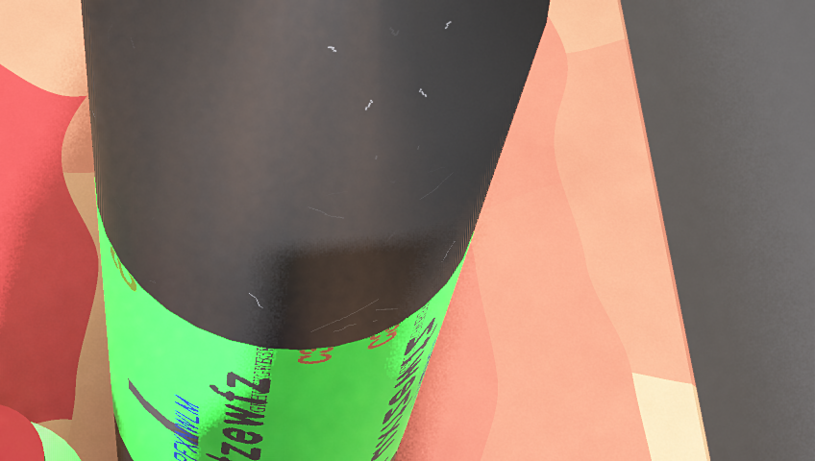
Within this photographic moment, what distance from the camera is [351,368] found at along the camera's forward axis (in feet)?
1.106

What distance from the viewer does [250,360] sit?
12.89 inches

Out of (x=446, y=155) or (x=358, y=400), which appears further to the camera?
(x=358, y=400)

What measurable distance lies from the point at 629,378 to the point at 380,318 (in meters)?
0.204

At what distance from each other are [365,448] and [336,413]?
37 millimetres

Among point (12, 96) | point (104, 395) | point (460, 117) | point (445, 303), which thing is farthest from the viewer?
point (12, 96)

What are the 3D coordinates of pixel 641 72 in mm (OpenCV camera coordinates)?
(212, -143, 1357)

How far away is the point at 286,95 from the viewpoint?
249 mm

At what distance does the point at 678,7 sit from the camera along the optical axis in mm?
1402

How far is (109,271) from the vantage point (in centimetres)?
34.3

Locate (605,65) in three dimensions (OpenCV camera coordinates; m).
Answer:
(0.076, -0.063, 0.571)

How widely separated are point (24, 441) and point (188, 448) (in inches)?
1.73

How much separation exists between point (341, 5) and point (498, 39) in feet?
0.110

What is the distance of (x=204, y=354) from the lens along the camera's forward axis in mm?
331

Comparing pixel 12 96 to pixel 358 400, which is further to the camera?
pixel 12 96

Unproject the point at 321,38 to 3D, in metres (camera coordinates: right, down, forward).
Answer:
(-0.014, -0.031, 0.244)

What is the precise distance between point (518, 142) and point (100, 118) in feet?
0.911

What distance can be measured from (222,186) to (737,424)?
0.981 meters

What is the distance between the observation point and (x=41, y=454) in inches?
13.96

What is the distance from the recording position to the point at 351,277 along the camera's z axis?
0.296m

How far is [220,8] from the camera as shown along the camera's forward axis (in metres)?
0.244

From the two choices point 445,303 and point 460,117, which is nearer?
point 460,117

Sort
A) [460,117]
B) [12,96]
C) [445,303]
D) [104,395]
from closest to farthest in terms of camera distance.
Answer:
[460,117] → [445,303] → [104,395] → [12,96]
